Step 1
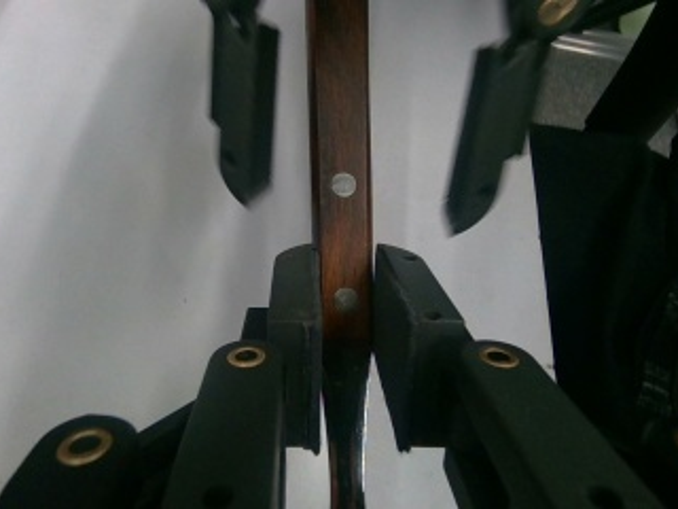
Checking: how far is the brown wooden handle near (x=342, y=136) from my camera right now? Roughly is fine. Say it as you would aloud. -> Nine centimetres.
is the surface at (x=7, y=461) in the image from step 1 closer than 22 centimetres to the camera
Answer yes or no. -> Yes.
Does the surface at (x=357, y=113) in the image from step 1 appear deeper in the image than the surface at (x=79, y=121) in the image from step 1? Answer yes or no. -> No.
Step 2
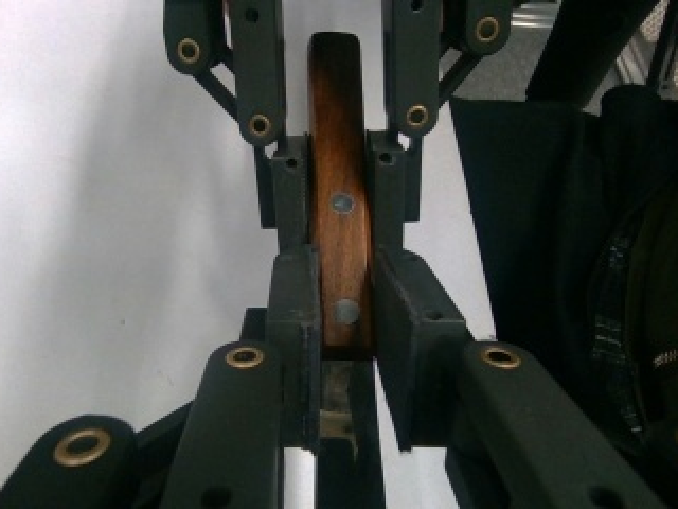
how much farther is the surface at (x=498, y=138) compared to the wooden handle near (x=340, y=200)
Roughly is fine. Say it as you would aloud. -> Eighteen centimetres.
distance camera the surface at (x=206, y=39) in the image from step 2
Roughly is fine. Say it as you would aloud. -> Ten centimetres.
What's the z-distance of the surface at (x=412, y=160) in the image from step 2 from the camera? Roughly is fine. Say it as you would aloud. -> Twelve centimetres.
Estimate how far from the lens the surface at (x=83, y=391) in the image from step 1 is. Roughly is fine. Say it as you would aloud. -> Fourteen centimetres.
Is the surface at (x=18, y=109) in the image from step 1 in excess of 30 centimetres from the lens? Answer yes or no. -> No.
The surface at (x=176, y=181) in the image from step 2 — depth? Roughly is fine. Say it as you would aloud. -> Eighteen centimetres.
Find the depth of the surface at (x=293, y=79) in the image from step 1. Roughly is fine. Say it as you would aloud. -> Twenty centimetres.
